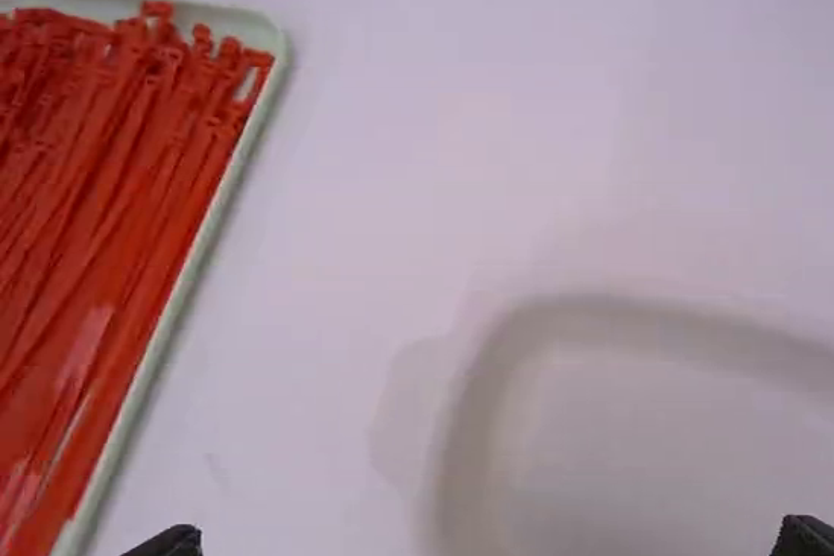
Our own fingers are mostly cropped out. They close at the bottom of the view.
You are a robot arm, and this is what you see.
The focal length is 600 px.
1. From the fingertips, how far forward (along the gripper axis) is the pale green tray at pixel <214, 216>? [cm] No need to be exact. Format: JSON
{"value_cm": 24}
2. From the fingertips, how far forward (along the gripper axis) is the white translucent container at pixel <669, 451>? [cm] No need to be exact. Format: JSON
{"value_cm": 14}
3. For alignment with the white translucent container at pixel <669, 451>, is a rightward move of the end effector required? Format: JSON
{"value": true}
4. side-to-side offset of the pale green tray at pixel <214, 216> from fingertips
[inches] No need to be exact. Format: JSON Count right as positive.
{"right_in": -6}
